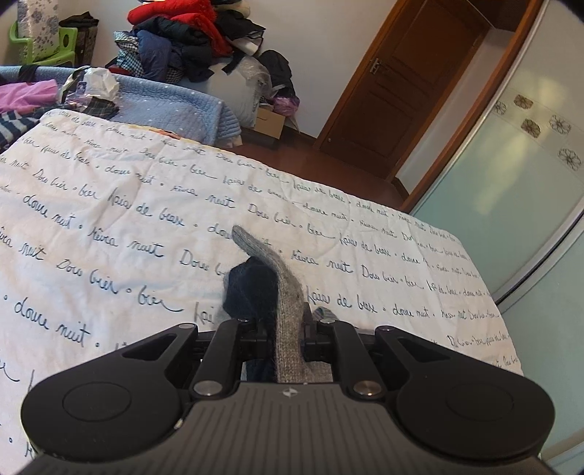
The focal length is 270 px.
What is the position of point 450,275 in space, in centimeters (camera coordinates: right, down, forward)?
(37.9, 7.2, 55.4)

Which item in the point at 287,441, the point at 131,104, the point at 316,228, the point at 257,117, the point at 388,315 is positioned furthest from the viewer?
the point at 257,117

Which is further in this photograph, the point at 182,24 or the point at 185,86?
the point at 185,86

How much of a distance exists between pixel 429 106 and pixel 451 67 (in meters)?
0.49

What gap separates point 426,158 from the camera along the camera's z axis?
7.377ft

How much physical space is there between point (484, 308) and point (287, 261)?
517 mm

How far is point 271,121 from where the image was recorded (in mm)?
1810

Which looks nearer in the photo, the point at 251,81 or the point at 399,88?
the point at 251,81

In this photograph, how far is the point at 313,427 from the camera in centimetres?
4.8

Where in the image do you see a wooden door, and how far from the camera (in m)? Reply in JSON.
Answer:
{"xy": [409, 84], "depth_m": 1.930}

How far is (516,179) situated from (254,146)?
1.66 m

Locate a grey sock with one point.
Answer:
(283, 292)

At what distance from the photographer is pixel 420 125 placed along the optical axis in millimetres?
2222

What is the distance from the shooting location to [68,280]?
0.22m

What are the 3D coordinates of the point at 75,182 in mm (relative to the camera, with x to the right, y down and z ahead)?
(-314, -91, 300)

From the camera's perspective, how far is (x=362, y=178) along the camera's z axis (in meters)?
2.38

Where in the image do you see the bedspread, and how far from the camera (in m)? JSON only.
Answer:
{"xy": [110, 219], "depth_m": 0.292}

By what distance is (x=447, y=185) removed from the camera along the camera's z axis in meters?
1.28

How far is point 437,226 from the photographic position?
130.0cm

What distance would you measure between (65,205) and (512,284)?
130.7 cm
